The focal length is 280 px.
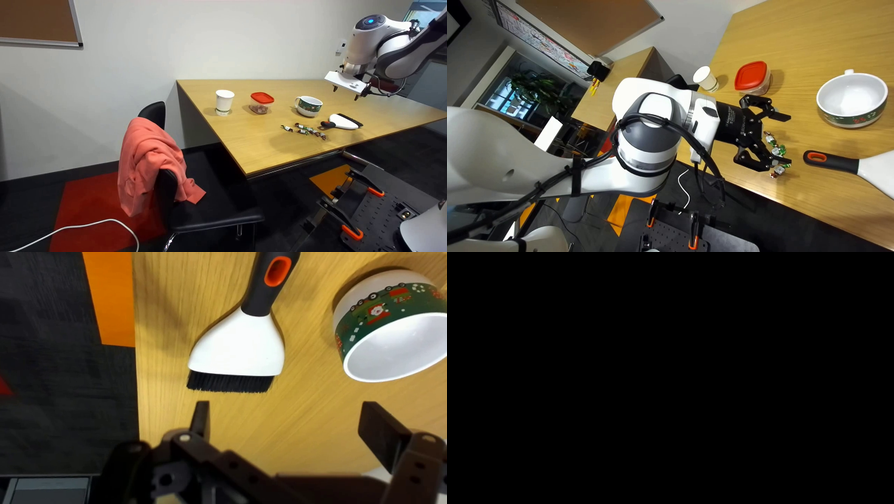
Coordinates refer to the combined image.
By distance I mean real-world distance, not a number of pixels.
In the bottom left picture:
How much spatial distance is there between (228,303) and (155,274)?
9.0 centimetres

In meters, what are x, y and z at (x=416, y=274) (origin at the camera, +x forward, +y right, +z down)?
(0.293, 0.207, -0.111)

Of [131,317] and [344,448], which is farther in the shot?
[131,317]

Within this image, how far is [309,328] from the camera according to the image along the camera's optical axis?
0.392 meters

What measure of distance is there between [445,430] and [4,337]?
1.868 metres

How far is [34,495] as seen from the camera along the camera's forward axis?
332.8 cm

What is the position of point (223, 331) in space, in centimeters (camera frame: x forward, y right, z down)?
(35.6, 0.1, -5.9)

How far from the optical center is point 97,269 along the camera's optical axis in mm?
1129

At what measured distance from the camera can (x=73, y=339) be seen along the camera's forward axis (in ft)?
4.765

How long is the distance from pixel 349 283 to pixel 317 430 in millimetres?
471

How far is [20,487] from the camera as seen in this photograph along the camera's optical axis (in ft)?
10.999

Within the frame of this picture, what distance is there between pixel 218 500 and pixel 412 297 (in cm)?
27.7

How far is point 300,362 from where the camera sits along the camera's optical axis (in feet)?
1.507

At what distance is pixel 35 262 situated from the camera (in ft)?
3.597

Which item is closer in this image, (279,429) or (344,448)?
(279,429)

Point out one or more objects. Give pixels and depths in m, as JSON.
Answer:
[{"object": "whole brush", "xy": [241, 345], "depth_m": 0.372}]

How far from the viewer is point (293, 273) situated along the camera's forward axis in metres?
0.313

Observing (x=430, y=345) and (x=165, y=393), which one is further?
(x=165, y=393)
